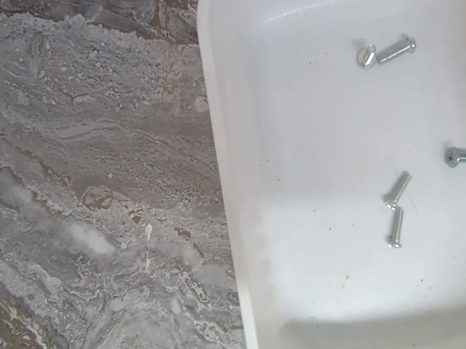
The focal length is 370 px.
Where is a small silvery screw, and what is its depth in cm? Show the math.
Position in the image: (399, 211)
Endpoints: (394, 247), (396, 207)
Apparent span = sqrt((396 - 394)^2 + (247 - 207)^2) = 40 px
Physical span ≈ 2.3 cm
Depth = focal length * physical span / apparent span = 370 * 2.3 / 40 = 21.3 cm
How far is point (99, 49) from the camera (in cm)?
24.6
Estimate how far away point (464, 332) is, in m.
0.219
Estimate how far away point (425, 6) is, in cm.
22.8
